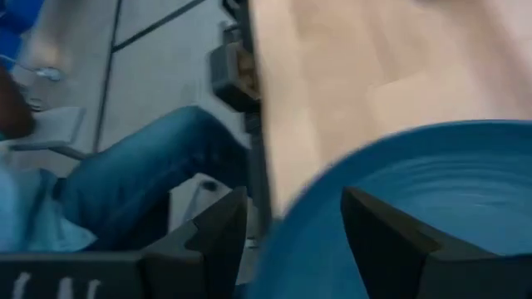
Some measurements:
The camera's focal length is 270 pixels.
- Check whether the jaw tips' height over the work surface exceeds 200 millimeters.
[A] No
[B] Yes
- A
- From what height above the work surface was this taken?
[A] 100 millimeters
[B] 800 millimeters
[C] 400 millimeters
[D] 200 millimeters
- D
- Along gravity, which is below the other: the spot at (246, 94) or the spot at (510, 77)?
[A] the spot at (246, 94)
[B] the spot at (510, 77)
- B
